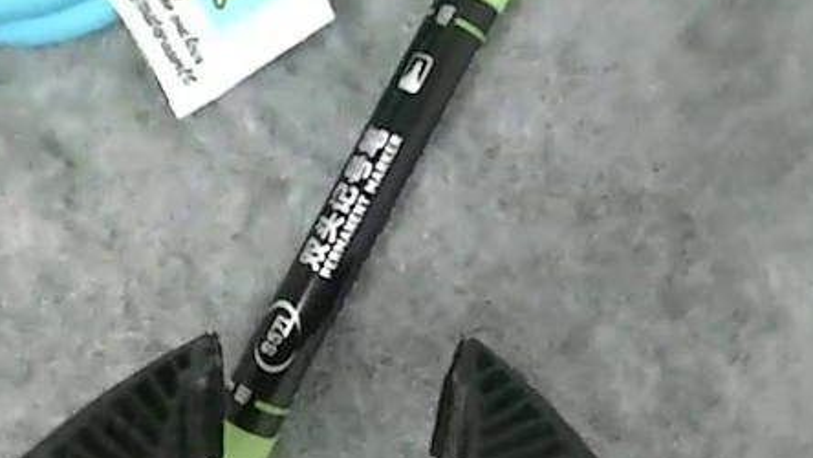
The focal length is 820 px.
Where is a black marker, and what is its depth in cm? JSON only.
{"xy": [370, 217], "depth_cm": 13.1}
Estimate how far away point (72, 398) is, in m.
0.14
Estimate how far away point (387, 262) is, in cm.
13.8
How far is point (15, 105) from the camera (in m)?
0.13
